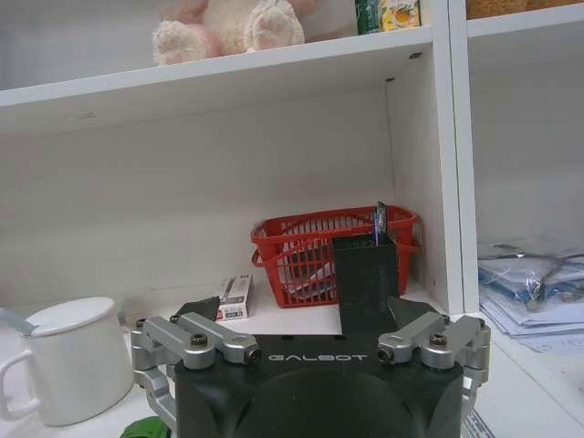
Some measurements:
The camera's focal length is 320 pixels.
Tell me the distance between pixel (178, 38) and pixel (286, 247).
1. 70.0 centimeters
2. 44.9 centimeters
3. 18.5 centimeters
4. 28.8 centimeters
4. 28.8 centimeters
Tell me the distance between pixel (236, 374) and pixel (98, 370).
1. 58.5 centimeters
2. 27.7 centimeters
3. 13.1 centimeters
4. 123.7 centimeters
2. 27.7 centimeters
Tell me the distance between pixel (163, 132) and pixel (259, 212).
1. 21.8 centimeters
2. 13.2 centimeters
1. 21.8 centimeters
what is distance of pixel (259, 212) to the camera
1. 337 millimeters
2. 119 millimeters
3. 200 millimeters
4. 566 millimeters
4. 566 millimeters
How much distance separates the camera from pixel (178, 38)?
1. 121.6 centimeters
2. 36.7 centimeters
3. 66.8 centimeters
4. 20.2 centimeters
2. 36.7 centimeters
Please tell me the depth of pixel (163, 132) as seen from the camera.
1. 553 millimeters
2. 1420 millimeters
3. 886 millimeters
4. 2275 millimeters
1. 553 millimeters
